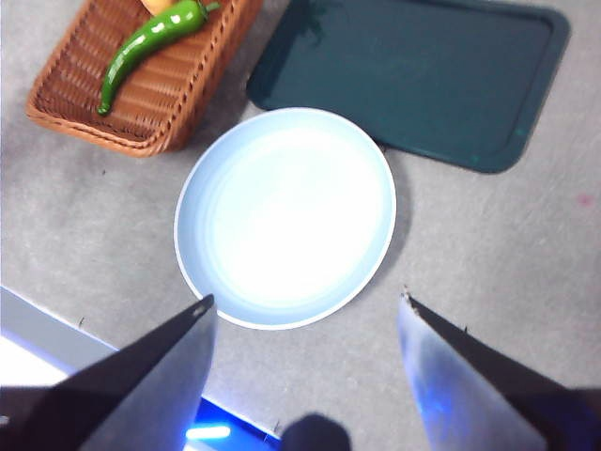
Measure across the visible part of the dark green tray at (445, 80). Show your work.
Actual size ≈ 26.8 cm
Edges: (279, 24), (543, 98)
Apparent size = √((543 − 279)² + (98 − 24)²) = 274 px
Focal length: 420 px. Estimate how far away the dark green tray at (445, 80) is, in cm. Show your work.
Depth = focal length × actual size ÷ apparent size = 420 × 26.8 ÷ 274 = 41.1 cm
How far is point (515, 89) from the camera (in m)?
0.357
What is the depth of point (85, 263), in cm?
43.0
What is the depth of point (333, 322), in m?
0.344
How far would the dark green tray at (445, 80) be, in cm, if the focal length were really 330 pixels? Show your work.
Depth = focal length × actual size ÷ apparent size = 330 × 26.8 ÷ 274 = 32.3 cm
